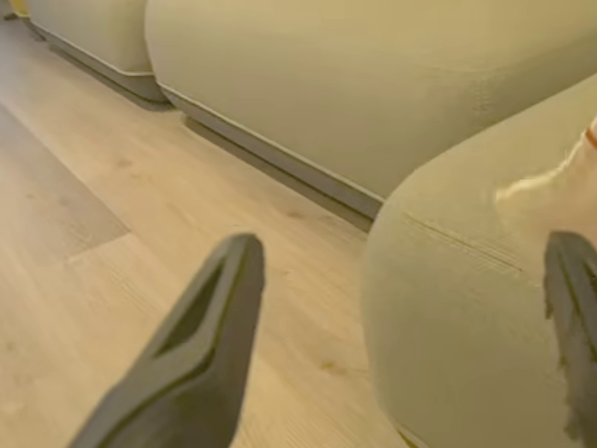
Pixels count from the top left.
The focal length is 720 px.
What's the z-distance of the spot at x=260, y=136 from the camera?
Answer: 1.38 m.
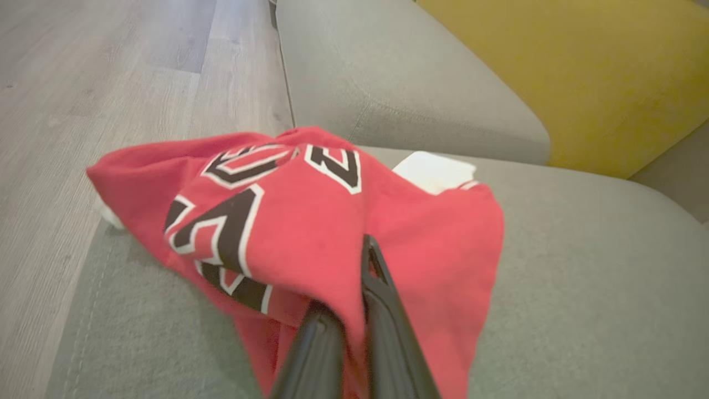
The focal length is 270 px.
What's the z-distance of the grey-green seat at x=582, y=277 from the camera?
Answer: 0.29 m.
